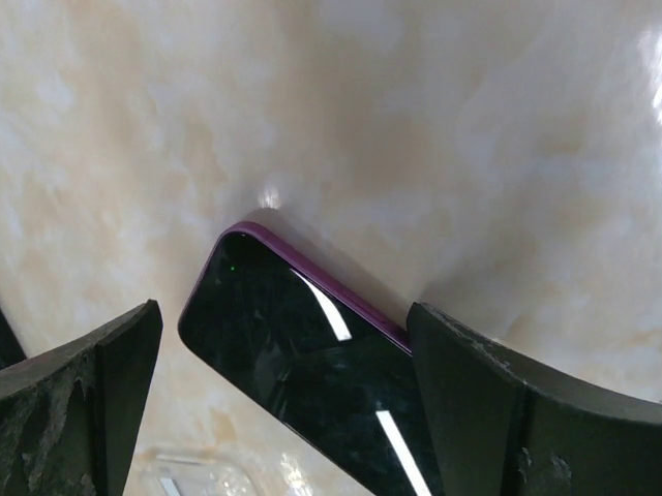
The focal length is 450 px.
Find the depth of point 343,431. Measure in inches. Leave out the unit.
6.6
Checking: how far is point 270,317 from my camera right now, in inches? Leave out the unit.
6.4
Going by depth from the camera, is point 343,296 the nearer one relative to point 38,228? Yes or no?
Yes.
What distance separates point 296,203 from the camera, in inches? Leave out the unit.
6.1
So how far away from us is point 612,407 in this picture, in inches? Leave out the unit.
2.8
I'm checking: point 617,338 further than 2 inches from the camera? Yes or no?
Yes.
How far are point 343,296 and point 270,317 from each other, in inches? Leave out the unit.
1.2
